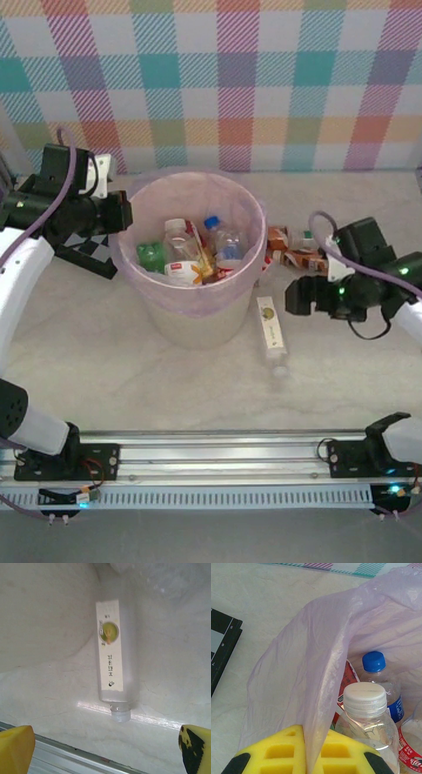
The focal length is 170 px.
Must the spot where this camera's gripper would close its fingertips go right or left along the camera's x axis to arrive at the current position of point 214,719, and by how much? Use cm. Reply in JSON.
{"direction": "left", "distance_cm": 18.7}

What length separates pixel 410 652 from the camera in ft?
0.80

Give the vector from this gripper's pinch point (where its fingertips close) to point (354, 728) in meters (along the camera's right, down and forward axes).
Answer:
(0.043, 0.025, 0.082)

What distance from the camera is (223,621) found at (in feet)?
1.05

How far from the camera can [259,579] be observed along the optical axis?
0.42m

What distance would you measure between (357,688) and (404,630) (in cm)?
9.3

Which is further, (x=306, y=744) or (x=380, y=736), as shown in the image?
(x=380, y=736)

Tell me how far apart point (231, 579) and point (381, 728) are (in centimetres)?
43.1

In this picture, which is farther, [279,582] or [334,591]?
[334,591]

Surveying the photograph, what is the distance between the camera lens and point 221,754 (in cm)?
30.2

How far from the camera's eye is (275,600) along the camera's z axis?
0.42 metres

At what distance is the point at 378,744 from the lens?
0.555ft

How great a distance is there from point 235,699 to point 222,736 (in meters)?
0.07

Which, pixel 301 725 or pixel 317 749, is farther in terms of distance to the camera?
pixel 301 725

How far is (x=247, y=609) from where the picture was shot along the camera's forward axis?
387 millimetres

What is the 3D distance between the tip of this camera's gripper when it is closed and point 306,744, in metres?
0.03

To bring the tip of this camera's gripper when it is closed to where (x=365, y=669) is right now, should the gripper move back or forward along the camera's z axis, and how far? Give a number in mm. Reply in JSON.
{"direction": "forward", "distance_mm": 165}

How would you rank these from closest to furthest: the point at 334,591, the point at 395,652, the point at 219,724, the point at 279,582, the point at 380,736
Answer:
the point at 380,736 < the point at 395,652 < the point at 219,724 < the point at 279,582 < the point at 334,591

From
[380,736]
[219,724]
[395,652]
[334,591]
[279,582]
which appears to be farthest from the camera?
[334,591]

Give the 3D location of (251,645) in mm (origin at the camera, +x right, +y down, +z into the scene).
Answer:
(-143, -50, 372)

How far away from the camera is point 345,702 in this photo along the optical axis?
6.88 inches

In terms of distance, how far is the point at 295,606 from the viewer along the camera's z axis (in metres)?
0.44

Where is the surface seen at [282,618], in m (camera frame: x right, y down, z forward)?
(-0.083, -0.122, 0.417)

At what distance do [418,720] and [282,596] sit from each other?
38.8 centimetres

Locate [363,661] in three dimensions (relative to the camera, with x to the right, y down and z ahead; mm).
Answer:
(68, -11, 256)

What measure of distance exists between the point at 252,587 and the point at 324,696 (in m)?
0.42

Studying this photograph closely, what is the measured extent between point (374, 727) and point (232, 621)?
0.31 meters
